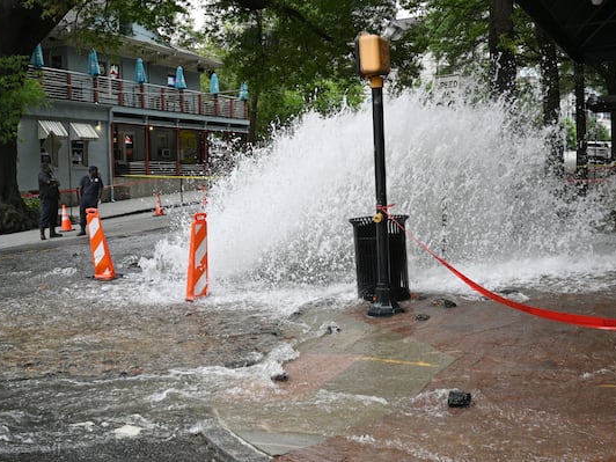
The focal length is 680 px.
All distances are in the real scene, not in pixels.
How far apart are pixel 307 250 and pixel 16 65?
13.1m

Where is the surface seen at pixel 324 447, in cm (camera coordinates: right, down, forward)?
(10, 131, 410)

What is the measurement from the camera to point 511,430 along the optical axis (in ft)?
14.0

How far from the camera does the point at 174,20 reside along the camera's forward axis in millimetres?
21152

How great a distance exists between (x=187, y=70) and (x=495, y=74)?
3360 cm

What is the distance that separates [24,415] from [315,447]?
7.57 ft

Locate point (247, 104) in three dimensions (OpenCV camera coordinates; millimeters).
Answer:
(-4119, -8547, 45737)

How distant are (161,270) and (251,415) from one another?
7.01 metres

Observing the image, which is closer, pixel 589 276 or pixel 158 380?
pixel 158 380

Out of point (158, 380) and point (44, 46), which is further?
point (44, 46)

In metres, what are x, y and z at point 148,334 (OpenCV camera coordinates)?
(-1.73, 1.12, 7.33)

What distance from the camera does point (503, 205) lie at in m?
11.0

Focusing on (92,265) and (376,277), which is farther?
(92,265)

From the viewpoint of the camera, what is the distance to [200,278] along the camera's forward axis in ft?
30.2

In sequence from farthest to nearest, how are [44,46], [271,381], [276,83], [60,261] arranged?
1. [44,46]
2. [276,83]
3. [60,261]
4. [271,381]

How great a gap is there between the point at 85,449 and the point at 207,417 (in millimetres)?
853

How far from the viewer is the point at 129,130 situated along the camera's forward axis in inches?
1559

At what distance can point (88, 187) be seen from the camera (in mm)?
17635

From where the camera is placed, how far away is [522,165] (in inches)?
428

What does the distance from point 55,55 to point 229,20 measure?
1662 centimetres

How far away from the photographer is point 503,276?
9.34 metres

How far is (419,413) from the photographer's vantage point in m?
4.61

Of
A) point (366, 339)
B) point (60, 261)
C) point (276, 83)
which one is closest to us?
point (366, 339)
